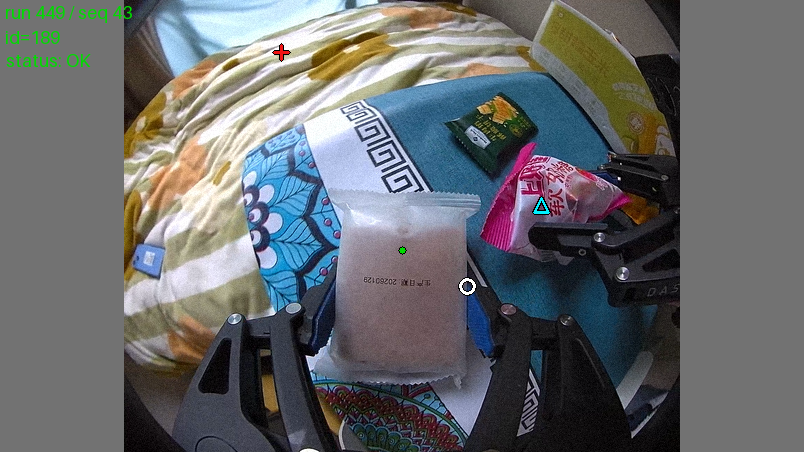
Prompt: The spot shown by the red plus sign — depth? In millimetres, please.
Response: Its depth is about 473 millimetres.

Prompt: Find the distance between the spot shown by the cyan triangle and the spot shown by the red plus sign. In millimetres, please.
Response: Straight line: 806 millimetres.

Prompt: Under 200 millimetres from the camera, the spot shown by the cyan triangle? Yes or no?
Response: Yes

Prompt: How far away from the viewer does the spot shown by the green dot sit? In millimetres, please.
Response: Roughly 95 millimetres.

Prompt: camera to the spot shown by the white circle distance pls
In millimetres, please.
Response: 96 millimetres, roughly.

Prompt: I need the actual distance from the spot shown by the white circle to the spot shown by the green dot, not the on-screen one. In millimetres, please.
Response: roughly 36 millimetres

